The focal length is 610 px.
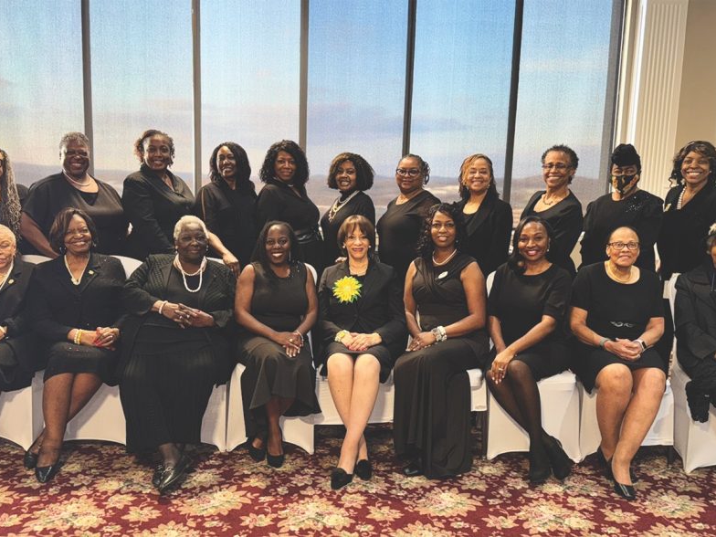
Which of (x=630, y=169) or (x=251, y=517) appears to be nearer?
(x=251, y=517)

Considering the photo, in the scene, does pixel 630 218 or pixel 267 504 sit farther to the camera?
pixel 630 218

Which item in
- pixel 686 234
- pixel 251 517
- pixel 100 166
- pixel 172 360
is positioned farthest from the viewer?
pixel 100 166

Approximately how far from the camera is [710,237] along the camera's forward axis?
3106mm

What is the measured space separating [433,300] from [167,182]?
5.62 ft

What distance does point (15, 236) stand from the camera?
3241 millimetres

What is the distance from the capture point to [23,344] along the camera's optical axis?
2951 mm

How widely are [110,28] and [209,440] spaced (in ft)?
14.6

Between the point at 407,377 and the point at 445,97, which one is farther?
the point at 445,97

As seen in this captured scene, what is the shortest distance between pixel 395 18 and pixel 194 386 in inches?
182

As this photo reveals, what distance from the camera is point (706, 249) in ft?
10.4

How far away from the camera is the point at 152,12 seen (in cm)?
578

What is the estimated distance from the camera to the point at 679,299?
10.3ft

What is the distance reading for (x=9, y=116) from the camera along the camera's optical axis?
5.61 metres

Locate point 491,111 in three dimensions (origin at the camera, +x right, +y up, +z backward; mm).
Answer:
(1366, 1603, -6336)

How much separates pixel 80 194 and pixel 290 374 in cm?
160

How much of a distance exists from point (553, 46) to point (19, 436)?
5.76m

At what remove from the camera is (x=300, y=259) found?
3.32 meters

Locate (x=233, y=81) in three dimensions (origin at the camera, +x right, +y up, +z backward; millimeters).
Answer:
(-1239, 1853, -6023)

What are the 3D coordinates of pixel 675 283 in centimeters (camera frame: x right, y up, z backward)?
(163, -8, -322)

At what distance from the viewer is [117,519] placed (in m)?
2.38

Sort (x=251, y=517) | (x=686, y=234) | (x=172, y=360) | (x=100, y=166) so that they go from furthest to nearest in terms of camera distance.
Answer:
(x=100, y=166) > (x=686, y=234) > (x=172, y=360) > (x=251, y=517)

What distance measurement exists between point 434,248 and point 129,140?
12.9ft
